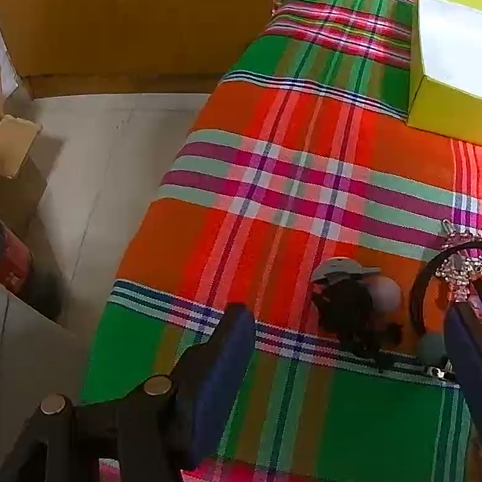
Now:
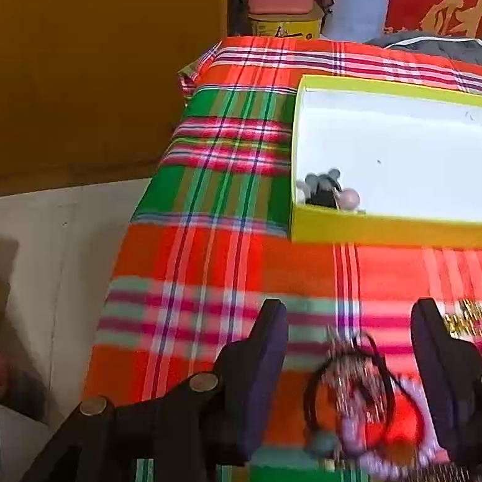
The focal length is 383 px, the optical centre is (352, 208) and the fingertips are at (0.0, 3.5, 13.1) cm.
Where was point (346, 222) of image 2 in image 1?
[474, 109]
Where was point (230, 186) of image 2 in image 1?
[340, 63]
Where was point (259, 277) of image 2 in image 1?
[371, 153]
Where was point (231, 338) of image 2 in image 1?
[332, 210]
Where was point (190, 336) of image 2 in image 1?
[282, 203]
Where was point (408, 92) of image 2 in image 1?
out of view
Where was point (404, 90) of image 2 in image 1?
out of view
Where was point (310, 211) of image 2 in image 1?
[439, 86]
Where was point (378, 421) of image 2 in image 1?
out of view
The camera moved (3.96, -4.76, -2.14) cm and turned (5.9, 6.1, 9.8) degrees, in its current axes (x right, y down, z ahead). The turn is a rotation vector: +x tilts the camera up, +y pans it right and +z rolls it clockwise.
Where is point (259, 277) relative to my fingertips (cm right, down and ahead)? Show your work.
In image 1: (371, 153)
Lens distortion: small
Without the rotation = (371, 153) rotated by (-5.9, -6.1, -9.8) degrees = (324, 194)
Shift in y = 194 - 277 = -83 px
Pixels from centre = 194 - 208 = -14 px
Depth = (focal length * move down - pixels from centre * move ahead) / shift = (383 * (-4.76) - (-14) * (-2.14)) / (-83) = (-1823.08 - 29.96) / (-83) = -1853.04 / (-83) = 22.3 cm
Right of the camera ≈ -5.6 cm
Down from the camera ≈ 4.2 cm
From the fingertips = (right, down, depth) - fingertips = (-5.6, 4.2, 22.3) - (0.0, 3.5, 13.1) = (-5.6, 0.7, 9.2) cm
Between the fingers? no
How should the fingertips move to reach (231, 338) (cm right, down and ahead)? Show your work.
In image 1: (332, 210)
Lens distortion: too large to triangulate
Depth by eye ≈ 18.8 cm
Right of the camera ≈ -6.4 cm
Down from the camera ≈ 6.9 cm
From the fingertips = (right, down, depth) - fingertips = (-6.4, 6.9, 18.8) - (0.0, 3.5, 13.1) = (-6.4, 3.4, 5.7) cm
Between the fingers? no
